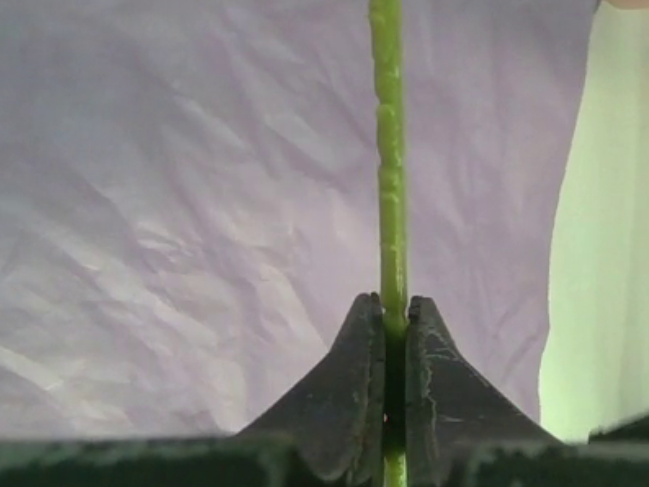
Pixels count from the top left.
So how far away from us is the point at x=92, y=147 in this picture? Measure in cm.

~17.9 cm

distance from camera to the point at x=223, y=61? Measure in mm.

~207 mm

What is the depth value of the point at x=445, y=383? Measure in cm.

~9.2 cm

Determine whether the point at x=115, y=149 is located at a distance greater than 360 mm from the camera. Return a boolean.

false

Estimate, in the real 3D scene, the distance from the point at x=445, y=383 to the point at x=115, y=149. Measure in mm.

~122 mm

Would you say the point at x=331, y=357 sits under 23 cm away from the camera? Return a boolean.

true

